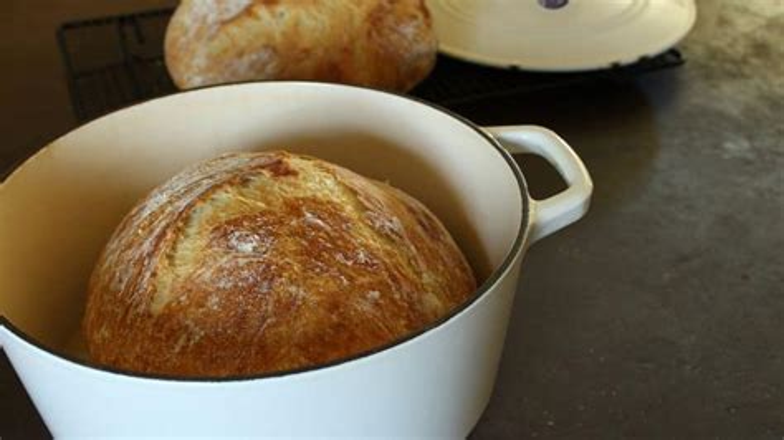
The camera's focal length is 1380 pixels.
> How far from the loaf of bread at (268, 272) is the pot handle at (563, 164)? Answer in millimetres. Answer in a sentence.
The 3D distance between the pot handle at (563, 164) and the loaf of bread at (268, 272) comes to 163 millimetres.
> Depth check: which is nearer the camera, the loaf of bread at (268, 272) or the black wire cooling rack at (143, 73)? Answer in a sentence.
Depth-wise, of the loaf of bread at (268, 272) and the black wire cooling rack at (143, 73), the nearer is the loaf of bread.
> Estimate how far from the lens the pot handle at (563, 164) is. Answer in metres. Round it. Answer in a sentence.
Relative to the camera, the pot handle at (563, 164) sits at a depth of 0.70 metres.
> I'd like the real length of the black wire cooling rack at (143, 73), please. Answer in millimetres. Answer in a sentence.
The estimated length of the black wire cooling rack at (143, 73) is 457 millimetres.
